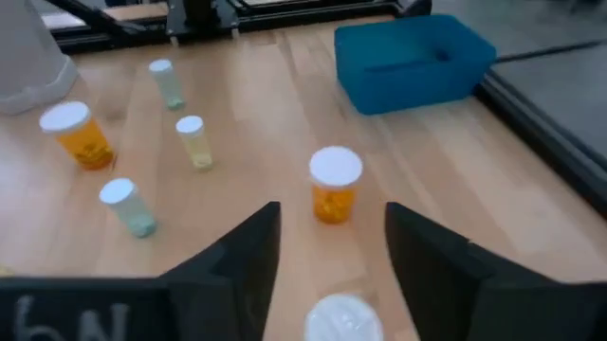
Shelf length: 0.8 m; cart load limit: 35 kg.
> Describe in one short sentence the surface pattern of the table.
The table has a light brown wood-grain look.
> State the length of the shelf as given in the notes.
0.8 m
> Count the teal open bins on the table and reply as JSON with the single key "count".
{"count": 1}
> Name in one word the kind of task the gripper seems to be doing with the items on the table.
Sorting
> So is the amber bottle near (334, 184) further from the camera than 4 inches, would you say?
Yes.
